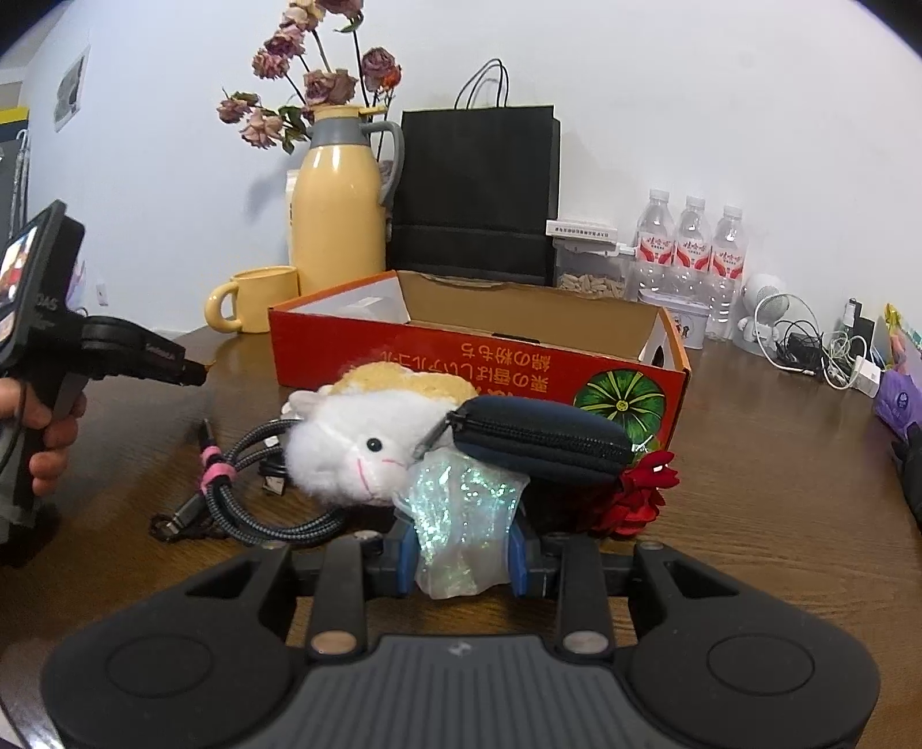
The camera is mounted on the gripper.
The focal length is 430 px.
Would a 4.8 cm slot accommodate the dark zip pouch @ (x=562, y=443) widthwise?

Yes.

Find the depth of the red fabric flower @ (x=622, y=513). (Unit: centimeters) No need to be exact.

~19 cm.

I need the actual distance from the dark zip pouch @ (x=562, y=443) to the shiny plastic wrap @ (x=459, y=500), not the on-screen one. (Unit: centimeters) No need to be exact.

~4 cm.

